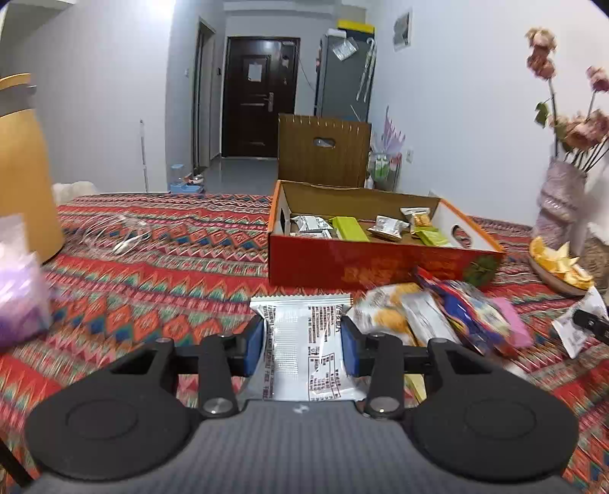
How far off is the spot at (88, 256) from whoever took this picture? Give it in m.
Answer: 0.35
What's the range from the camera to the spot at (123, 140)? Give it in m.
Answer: 2.22
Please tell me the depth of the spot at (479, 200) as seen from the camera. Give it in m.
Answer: 1.05
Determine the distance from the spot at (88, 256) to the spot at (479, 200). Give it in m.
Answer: 1.32
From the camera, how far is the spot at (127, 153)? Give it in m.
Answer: 2.29
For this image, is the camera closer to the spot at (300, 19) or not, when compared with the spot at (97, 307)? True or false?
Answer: False
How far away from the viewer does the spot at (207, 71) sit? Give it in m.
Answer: 3.21
